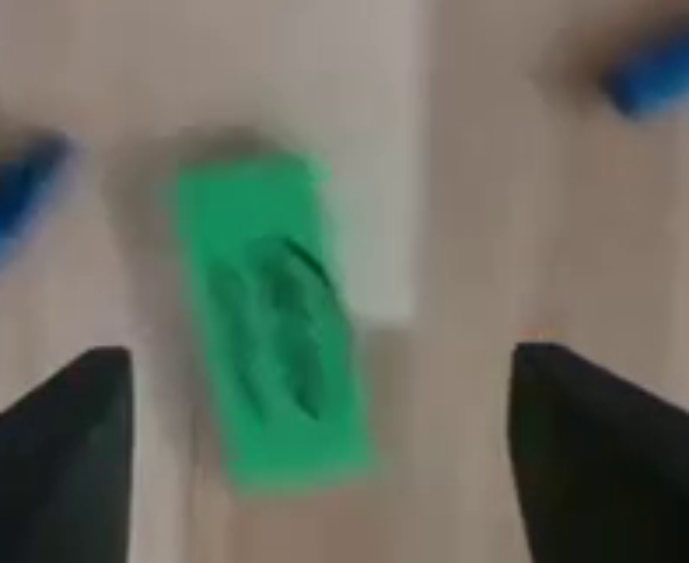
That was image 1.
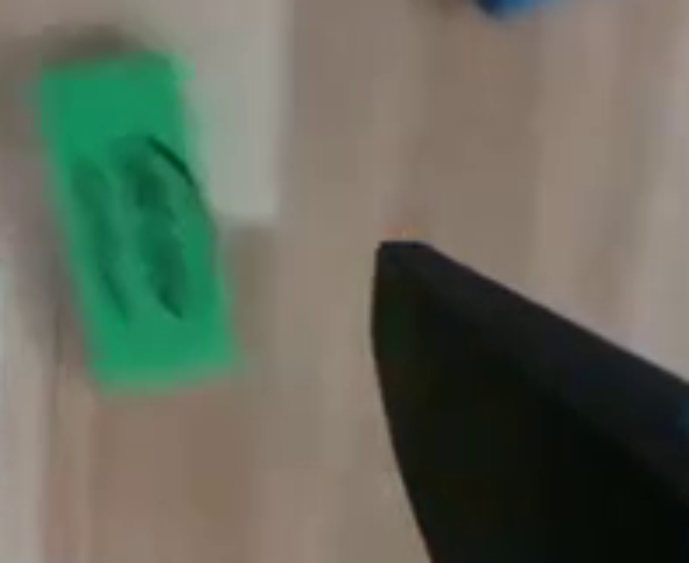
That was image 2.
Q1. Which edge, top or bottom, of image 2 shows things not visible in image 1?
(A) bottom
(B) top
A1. A

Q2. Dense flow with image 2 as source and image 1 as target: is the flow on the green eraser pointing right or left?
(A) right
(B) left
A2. A

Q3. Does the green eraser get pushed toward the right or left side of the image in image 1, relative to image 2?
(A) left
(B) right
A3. B

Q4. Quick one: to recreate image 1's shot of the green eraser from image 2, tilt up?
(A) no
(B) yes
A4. B

